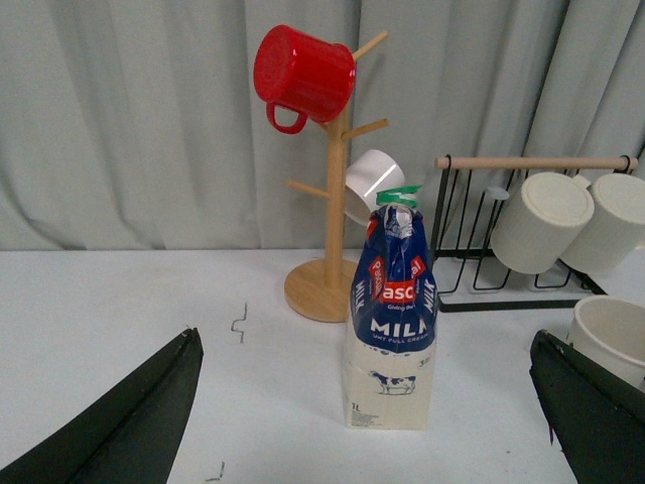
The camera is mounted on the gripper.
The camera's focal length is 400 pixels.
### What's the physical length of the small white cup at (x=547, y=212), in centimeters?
The span of the small white cup at (x=547, y=212) along its longest direction is 12.1 cm.

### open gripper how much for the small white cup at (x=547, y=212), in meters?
Edge to edge, the small white cup at (x=547, y=212) spans 0.078 m.

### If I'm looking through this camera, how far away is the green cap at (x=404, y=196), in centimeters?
In camera coordinates, the green cap at (x=404, y=196) has a depth of 28.9 cm.

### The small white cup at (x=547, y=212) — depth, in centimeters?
Relative to the camera, the small white cup at (x=547, y=212) sits at a depth of 40.9 cm.

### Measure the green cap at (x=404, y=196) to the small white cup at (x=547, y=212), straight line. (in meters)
The distance from the green cap at (x=404, y=196) to the small white cup at (x=547, y=212) is 0.210 m.

